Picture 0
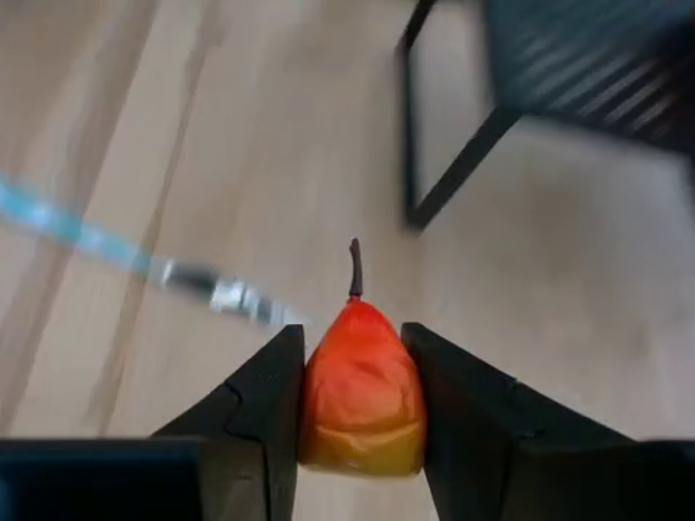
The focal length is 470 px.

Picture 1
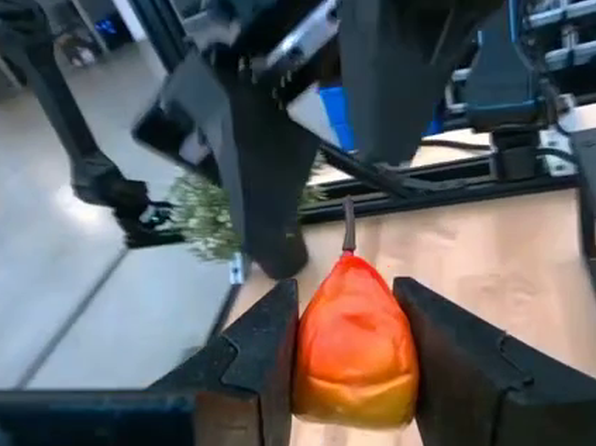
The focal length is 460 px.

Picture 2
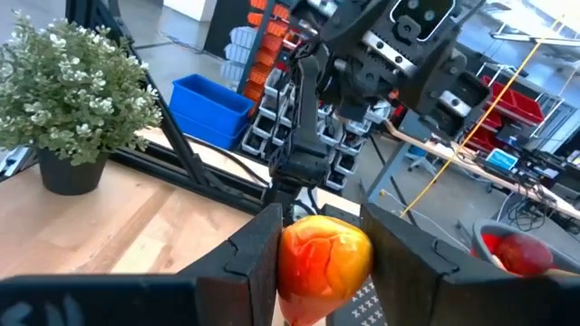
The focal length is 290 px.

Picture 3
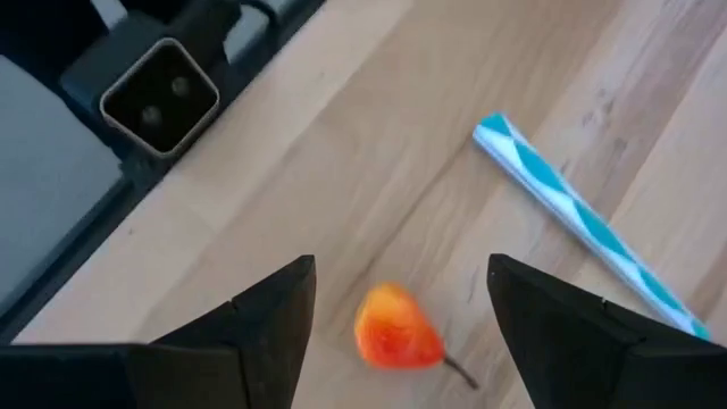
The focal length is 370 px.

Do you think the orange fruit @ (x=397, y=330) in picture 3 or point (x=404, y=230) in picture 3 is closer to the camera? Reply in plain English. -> Of the orange fruit @ (x=397, y=330) in picture 3 and point (x=404, y=230) in picture 3, the lower depth value goes to the orange fruit @ (x=397, y=330) in picture 3.
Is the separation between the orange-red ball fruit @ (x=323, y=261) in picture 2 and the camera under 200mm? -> yes
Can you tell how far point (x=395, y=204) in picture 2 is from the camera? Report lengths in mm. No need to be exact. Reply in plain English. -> The depth of point (x=395, y=204) in picture 2 is 2880mm.
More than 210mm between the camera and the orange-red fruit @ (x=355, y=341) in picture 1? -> no
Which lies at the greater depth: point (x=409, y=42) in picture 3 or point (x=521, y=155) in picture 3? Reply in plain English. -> As for point (x=409, y=42) in picture 3 and point (x=521, y=155) in picture 3, the farther away is point (x=409, y=42) in picture 3.
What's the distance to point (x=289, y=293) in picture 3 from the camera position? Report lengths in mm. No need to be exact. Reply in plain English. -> Measured from the camera, point (x=289, y=293) in picture 3 is 79mm away.
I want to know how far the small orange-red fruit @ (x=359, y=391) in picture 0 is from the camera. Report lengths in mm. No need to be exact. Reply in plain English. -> The small orange-red fruit @ (x=359, y=391) in picture 0 has a depth from the camera of 87mm.
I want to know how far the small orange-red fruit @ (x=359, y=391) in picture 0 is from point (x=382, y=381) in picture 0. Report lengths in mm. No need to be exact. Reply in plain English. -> The small orange-red fruit @ (x=359, y=391) in picture 0 and point (x=382, y=381) in picture 0 sit about 5mm from each other.
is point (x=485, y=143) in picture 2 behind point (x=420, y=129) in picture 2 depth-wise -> yes
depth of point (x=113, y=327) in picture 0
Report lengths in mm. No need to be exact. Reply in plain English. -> Point (x=113, y=327) in picture 0 is at a depth of 260mm.
